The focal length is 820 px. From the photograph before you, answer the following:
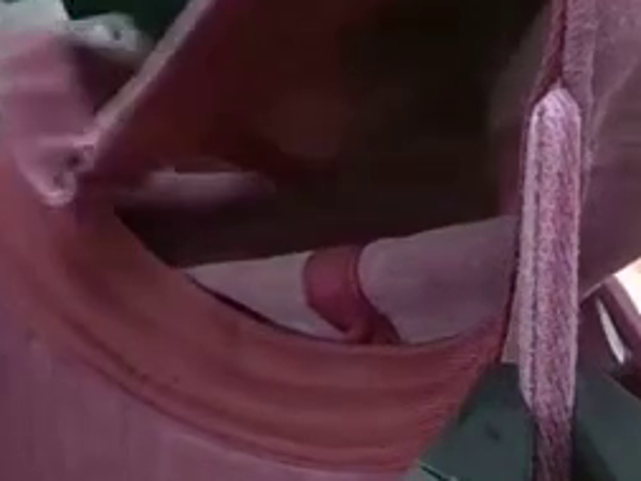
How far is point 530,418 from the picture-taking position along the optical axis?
0.083m

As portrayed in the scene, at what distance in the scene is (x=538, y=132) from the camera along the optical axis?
91 millimetres

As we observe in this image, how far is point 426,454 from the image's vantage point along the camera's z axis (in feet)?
0.248

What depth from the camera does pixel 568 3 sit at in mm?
96

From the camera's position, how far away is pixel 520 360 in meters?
0.091

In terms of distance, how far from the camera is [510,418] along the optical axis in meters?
0.082
